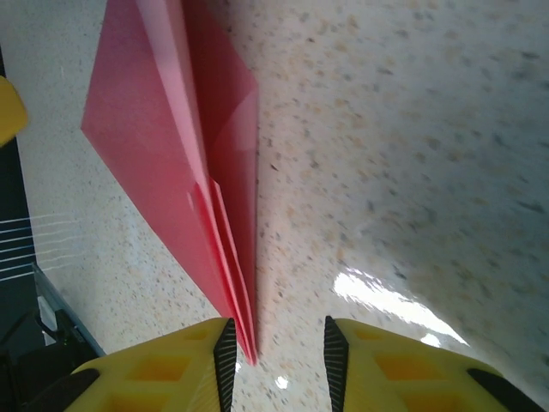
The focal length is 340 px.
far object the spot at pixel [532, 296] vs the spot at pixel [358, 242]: spot at pixel [358, 242]
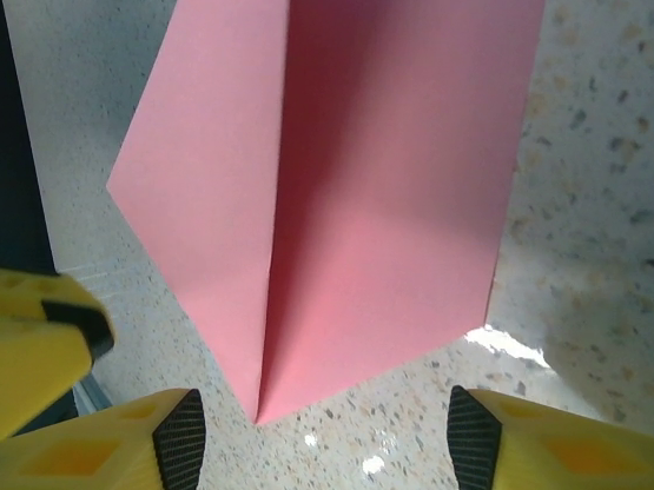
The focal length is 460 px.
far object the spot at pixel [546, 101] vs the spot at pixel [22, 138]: spot at pixel [22, 138]
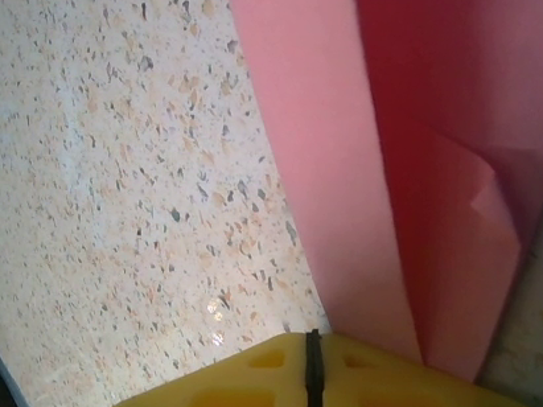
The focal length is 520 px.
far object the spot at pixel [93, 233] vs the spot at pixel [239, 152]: spot at pixel [93, 233]
